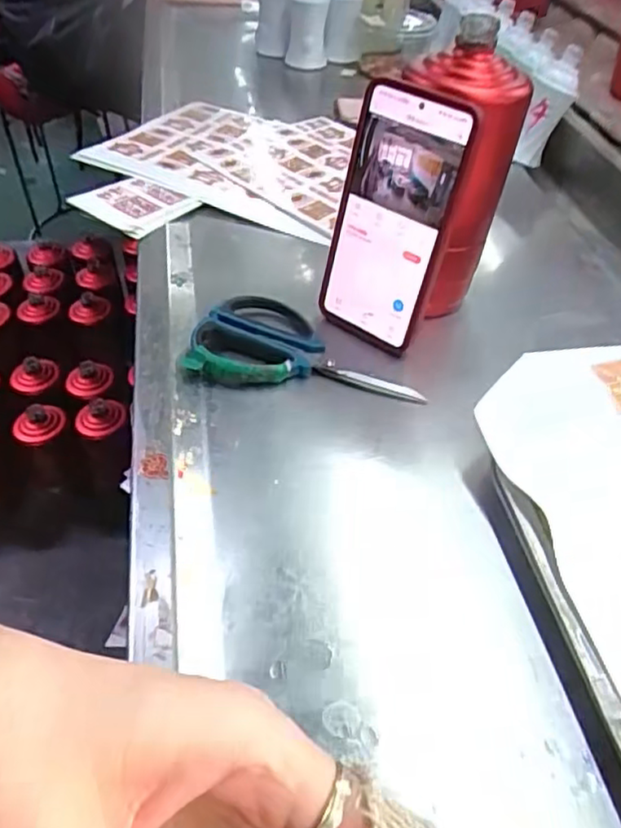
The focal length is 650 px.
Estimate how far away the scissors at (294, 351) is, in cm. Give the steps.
Edge pixels: (186, 372), (420, 393)
Actual span across the view ≈ 16.4 cm
Apparent span = √((420 − 186)² + (393 − 372)²) = 235 px
Distance = focal length × actual span / apparent span = 650 × 16.4 / 235 = 45.4 cm
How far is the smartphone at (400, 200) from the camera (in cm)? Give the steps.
Edge pixels: (430, 92), (357, 337)
Actual span across the view ≈ 17.2 cm
Apparent span = √((430 − 357)² + (337 − 92)²) = 256 px
Distance = focal length × actual span / apparent span = 650 × 17.2 / 256 = 43.7 cm
